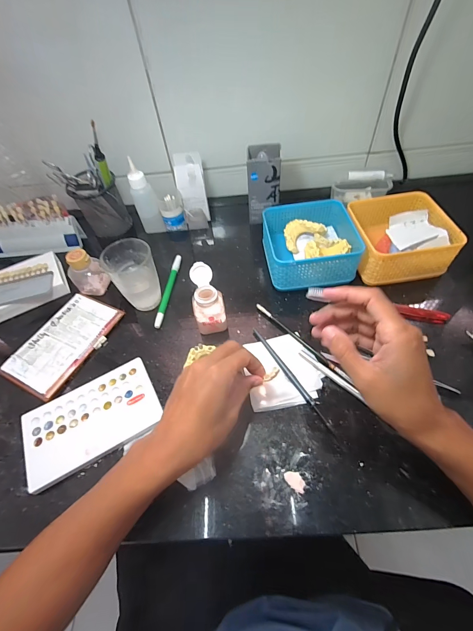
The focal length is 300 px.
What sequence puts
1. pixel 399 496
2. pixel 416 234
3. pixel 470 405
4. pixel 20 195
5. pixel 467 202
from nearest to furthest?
pixel 399 496 → pixel 470 405 → pixel 416 234 → pixel 20 195 → pixel 467 202

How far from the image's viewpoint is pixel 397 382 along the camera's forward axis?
24.1 cm

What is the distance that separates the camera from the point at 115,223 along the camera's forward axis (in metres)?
0.591

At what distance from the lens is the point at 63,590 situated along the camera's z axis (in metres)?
0.237

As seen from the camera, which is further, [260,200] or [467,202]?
[467,202]

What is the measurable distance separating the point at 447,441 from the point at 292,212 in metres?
0.384

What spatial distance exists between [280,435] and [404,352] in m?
0.166

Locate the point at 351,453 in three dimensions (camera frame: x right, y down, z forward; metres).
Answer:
(0.124, 0.149, 0.320)

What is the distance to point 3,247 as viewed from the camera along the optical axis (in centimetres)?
56.3

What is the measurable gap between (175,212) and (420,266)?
414 millimetres

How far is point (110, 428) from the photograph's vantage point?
1.129ft

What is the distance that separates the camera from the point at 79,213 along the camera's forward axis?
562 millimetres

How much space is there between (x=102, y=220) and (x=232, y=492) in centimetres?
52.1

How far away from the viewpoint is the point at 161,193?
0.550 m

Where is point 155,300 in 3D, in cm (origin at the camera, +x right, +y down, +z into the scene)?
(-12.2, -2.3, 44.8)

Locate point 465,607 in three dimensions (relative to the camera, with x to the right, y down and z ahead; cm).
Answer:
(38.2, 48.7, 49.5)

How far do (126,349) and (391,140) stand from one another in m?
0.606

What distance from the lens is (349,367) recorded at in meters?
0.261

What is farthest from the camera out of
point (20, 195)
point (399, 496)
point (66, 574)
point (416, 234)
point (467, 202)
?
point (467, 202)

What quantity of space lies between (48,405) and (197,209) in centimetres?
40.1

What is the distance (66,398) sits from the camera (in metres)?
0.373

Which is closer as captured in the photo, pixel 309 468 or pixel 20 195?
pixel 309 468

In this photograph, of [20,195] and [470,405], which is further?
[20,195]
